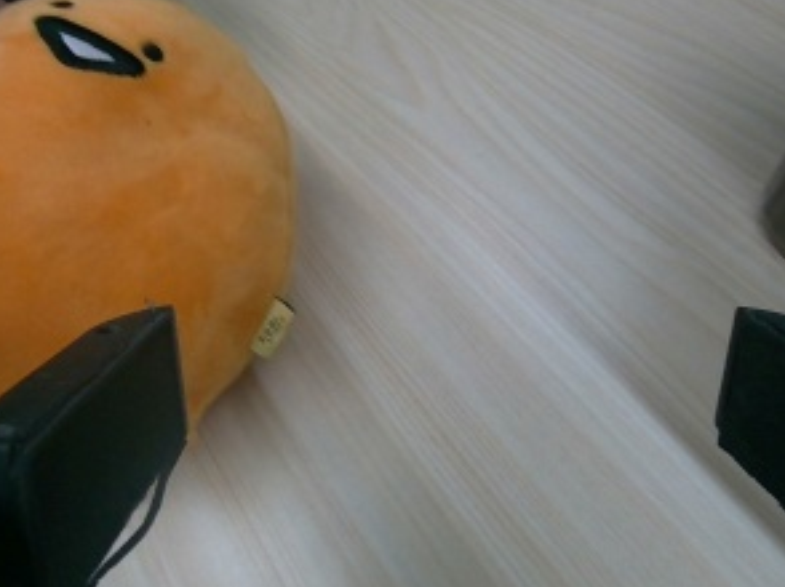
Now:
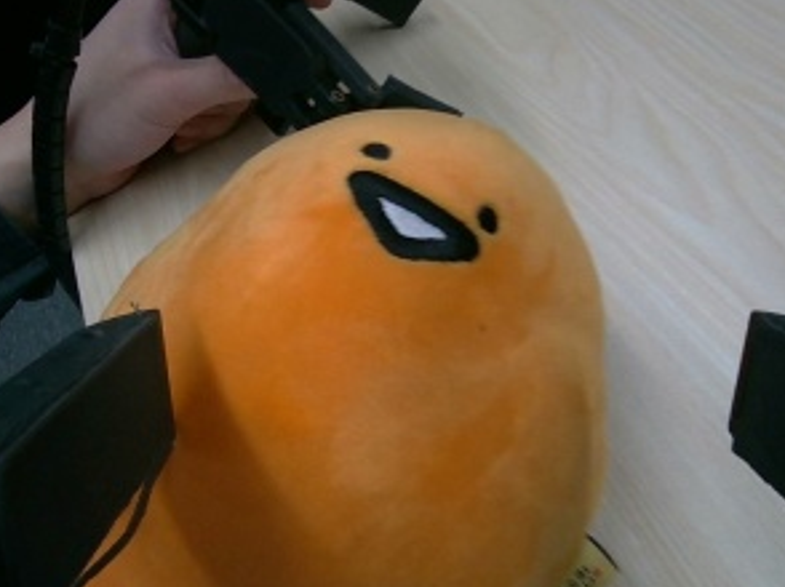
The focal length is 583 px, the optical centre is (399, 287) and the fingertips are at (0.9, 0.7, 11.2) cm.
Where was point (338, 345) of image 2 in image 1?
[21, 118]
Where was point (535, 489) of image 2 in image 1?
[202, 236]
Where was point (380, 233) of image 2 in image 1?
[56, 52]
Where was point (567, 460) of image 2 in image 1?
[233, 223]
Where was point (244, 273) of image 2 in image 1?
out of view
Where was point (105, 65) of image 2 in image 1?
out of view
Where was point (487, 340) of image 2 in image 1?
[152, 130]
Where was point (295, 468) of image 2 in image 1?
out of view
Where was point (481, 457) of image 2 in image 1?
[150, 205]
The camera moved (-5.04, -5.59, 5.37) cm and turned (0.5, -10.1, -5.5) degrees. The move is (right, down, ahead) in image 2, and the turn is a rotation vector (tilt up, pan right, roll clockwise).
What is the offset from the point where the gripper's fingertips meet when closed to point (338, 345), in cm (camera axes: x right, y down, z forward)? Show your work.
Match in image 1: (21, 118)
Lens distortion: small
With the camera's turn undone = (21, 118) rotated by (-0.5, 10.1, 5.5) degrees = (169, 110)
Shift in y = 110 - 345 = -235 px
Pixels from centre = 110 - 287 = -177 px
Depth = (focal length * move down - pixels from centre * move ahead) / shift = (583 * (-5.59) - (-177) * 5.37) / (-235) = (-3258.97 - (-950.49)) / (-235) = -2308.48 / (-235) = 9.8 cm
Right of the camera = (x - centre x) * depth / focal length = (338 - 399) * 9.8 / 583 = -1.0 cm
Down from the camera = (y - centre y) * depth / focal length = (345 - 287) * 9.8 / 583 = 1.0 cm
Offset = (right, down, depth) - fingertips = (-1.0, 1.0, 9.8) - (0.9, 0.7, 11.2) = (-1.9, 0.3, -1.4) cm
Between the fingers? yes
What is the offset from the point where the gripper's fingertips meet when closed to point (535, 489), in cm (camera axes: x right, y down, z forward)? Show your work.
Match in image 1: (202, 236)
Lens distortion: small
With the camera's turn undone = (202, 236) rotated by (-0.5, 10.1, 5.5) degrees = (316, 230)
Shift in y = 230 - 489 = -259 px
Pixels from centre = 230 - 287 = -57 px
Depth = (focal length * move down - pixels from centre * move ahead) / shift = (583 * (-5.59) - (-57) * 5.37) / (-259) = (-3258.97 - (-306.09)) / (-259) = -2952.88 / (-259) = 11.4 cm
Right of the camera = (x - centre x) * depth / focal length = (535 - 399) * 11.4 / 583 = 2.7 cm
Down from the camera = (y - centre y) * depth / focal length = (489 - 287) * 11.4 / 583 = 3.9 cm
Offset = (right, down, depth) - fingertips = (2.7, 3.9, 11.4) - (0.9, 0.7, 11.2) = (1.8, 3.2, 0.2) cm
Between the fingers? no
